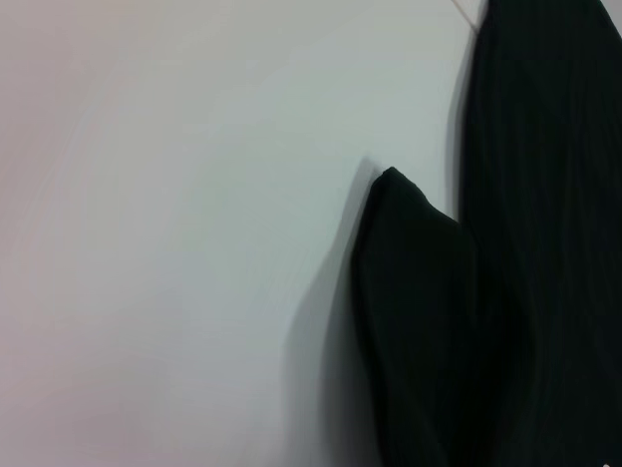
true distance the point at <590, 202> to the sleeve located at <421, 325> ... 23.0cm
the point at <390, 401> depth value ... 21.5cm
distance between the point at <390, 401> and the point at <437, 427> ... 3.8cm
dist the point at <472, 284> to the point at <205, 398> ... 15.0cm
